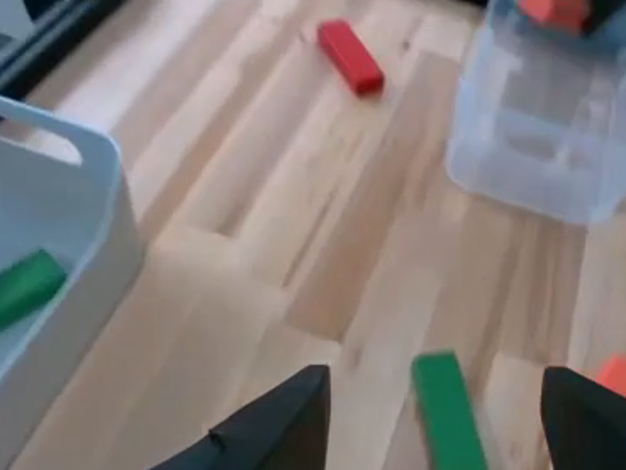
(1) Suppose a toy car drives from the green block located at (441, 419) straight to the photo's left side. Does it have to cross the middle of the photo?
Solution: yes
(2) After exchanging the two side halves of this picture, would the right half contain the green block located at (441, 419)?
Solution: no
